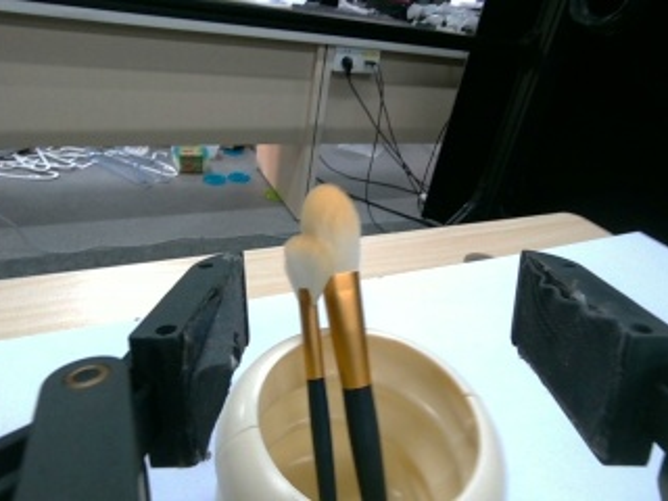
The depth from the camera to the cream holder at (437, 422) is 18.7 centimeters.
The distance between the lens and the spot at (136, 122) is 129.0 centimeters.
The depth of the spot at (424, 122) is 169.5 centimeters.
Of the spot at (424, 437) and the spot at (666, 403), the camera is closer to the spot at (666, 403).
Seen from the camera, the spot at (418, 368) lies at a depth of 19.0 centimeters.
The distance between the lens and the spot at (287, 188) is 180.1 centimeters.
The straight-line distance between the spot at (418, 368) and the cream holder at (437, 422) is 2.4 centimeters.
